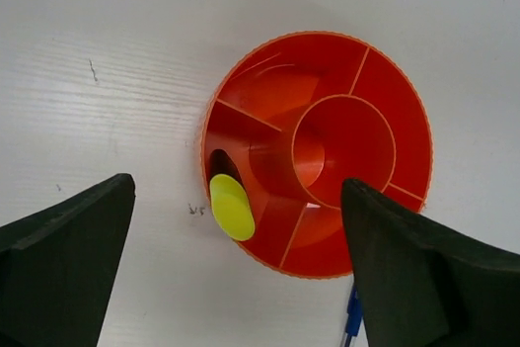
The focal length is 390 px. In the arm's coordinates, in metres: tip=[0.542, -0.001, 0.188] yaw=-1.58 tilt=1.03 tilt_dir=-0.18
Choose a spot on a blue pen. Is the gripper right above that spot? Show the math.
Blue pen: pixel (353, 326)
Where the gripper would land: (208, 184)
Gap right in the image ~ 0.141 m
Gap up in the image ~ -0.116 m
Image right, in the arm's axes = (cos(yaw), sin(yaw)) = (cos(-1.58), sin(-1.58)) = (-0.009, -1.000)
Image up, in the arm's axes = (-sin(yaw), cos(yaw)) = (1.000, -0.009)
Move = gap right * image right + gap up * image up = 0.141 * (-0.009, -1.000) + (-0.116) * (1.000, -0.009) = (-0.117, -0.140) m
New position = tip + move = (0.542, -0.001) + (-0.117, -0.140) = (0.425, -0.141) m
Length of the move = sqrt((-0.117)**2 + (-0.140)**2) = 0.182 m
Lined up (within 0.02 m)? 0.182 >= 0.02, so no
